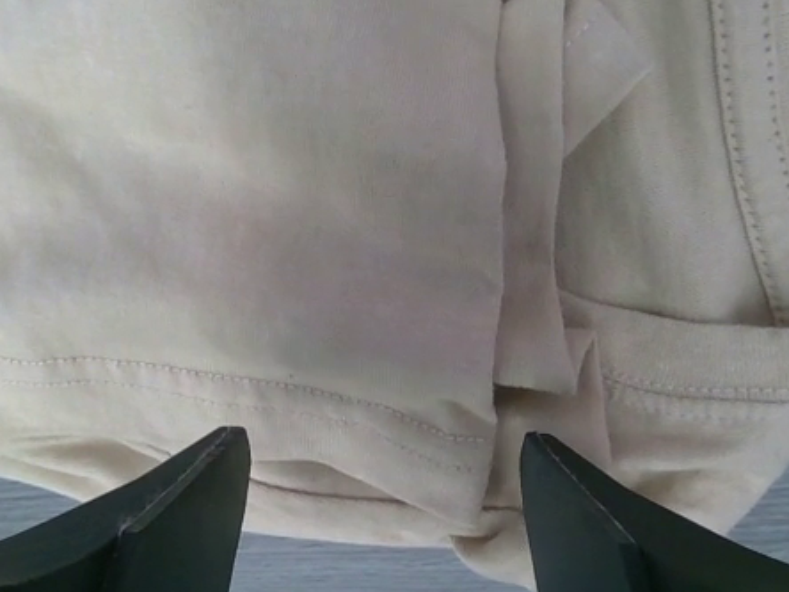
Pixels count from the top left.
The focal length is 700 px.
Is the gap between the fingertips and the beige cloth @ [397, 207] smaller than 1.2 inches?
no
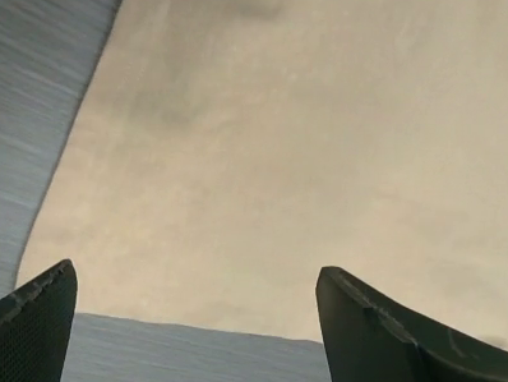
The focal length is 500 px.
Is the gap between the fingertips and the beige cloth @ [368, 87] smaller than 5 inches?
no
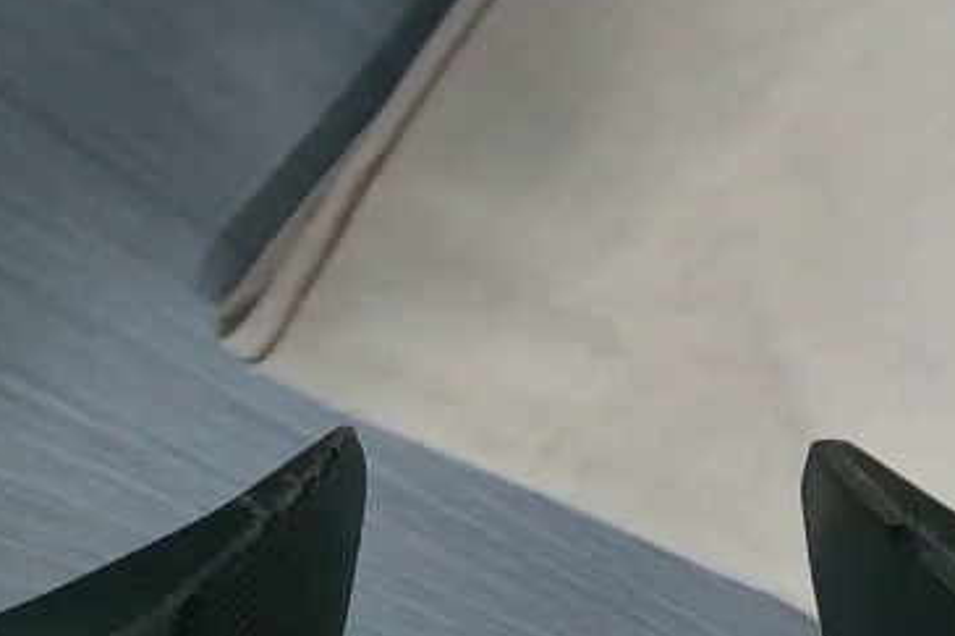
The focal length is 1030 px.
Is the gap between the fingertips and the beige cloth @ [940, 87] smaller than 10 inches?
yes
